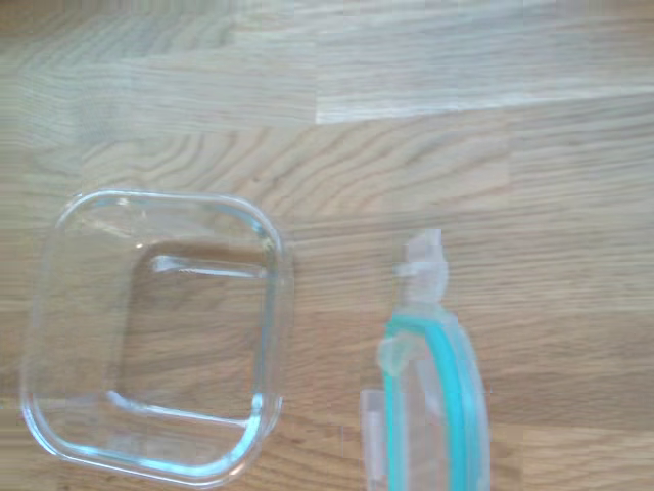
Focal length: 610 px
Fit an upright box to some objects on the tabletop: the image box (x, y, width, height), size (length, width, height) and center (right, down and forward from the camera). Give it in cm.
1. clear glass container: [21, 190, 271, 297], [15.6, 14.3, 3.0], [-10.0, 4.0, 32.8] cm

